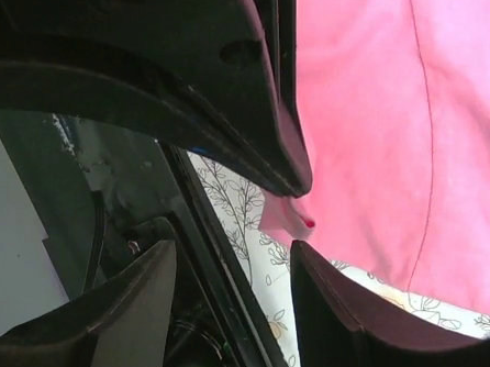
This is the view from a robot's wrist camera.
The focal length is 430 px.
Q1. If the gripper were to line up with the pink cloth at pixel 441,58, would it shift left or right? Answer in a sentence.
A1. The pink cloth at pixel 441,58 is positioned to the gripper's right.

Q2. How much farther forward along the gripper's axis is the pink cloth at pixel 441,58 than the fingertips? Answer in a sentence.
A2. The forward distance from the fingertips along the tool axis to the pink cloth at pixel 441,58 is 0.101 meters.

